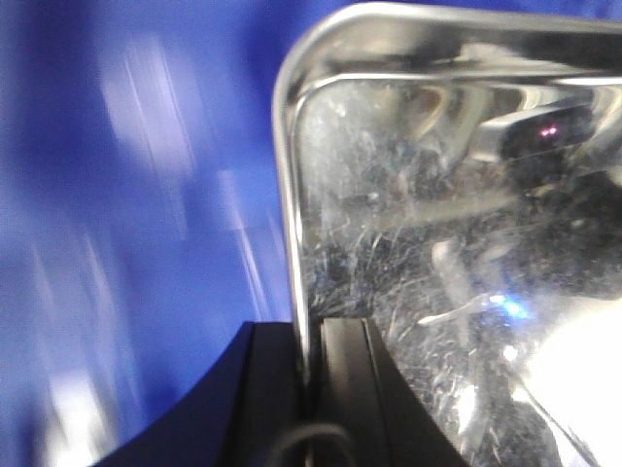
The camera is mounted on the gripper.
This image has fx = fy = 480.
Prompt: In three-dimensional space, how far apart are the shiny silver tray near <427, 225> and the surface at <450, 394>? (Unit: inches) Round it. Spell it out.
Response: two inches

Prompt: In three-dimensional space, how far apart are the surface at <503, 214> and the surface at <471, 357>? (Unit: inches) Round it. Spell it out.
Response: two inches

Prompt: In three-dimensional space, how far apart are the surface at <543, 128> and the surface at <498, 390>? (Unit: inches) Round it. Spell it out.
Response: three inches

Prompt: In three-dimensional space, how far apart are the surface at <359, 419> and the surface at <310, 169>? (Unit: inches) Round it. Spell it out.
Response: three inches

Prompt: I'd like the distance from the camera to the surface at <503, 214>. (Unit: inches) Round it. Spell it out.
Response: six inches

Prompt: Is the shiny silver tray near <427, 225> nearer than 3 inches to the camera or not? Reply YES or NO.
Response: NO

